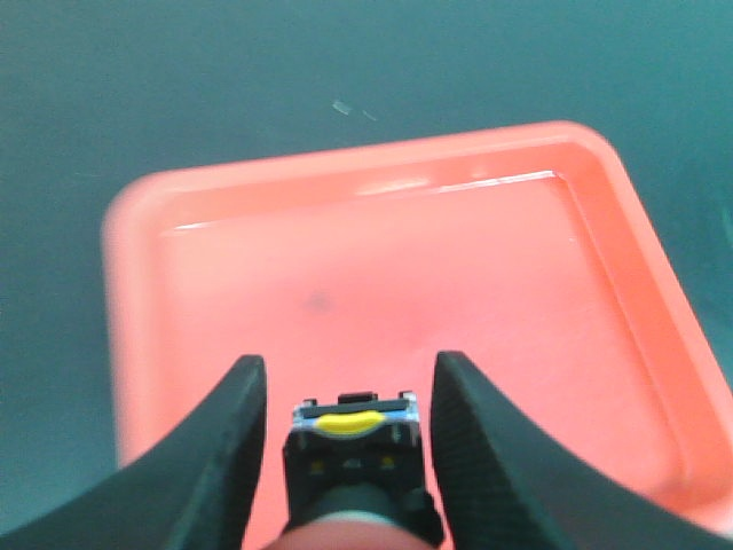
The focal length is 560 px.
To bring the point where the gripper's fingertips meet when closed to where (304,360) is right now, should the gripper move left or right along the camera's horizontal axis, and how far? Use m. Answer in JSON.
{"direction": "left", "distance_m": 0.030}

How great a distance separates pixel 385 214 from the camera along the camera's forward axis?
1.223ft

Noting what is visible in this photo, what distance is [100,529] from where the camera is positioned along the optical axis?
0.197ft

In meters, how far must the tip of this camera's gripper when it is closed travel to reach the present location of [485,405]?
0.03

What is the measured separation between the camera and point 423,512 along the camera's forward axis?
101mm

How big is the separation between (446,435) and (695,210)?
395 millimetres

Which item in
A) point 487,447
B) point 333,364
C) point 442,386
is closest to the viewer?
point 487,447

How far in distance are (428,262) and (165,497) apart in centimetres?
30.8

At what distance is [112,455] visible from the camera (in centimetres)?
29.9

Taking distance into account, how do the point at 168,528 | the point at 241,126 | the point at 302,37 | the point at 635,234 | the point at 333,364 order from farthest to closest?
the point at 302,37
the point at 241,126
the point at 635,234
the point at 333,364
the point at 168,528

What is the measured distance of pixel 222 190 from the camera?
0.33 meters

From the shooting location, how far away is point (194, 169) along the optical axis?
0.37m

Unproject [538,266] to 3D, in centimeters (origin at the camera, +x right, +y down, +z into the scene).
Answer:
(12.2, 1.1, 37.8)

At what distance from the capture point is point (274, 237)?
0.35 metres

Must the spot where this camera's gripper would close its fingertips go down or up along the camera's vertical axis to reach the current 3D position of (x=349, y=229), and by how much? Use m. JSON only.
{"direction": "up", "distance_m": 0.043}

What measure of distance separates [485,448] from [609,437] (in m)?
0.30

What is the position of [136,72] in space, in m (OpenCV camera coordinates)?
(-0.149, -0.121, 0.390)

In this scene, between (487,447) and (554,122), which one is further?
(554,122)

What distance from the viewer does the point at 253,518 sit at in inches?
11.61

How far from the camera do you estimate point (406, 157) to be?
0.36 m

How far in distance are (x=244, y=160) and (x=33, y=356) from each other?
0.551 ft

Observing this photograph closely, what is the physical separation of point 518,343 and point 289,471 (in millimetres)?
266

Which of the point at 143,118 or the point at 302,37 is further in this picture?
the point at 302,37

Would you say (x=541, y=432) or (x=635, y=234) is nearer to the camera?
(x=541, y=432)

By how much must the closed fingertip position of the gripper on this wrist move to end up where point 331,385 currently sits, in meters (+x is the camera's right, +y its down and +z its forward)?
(-0.014, 0.048, 0.206)

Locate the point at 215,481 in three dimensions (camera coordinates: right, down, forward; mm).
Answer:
(-18, 30, 74)

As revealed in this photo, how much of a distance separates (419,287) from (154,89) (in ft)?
0.73
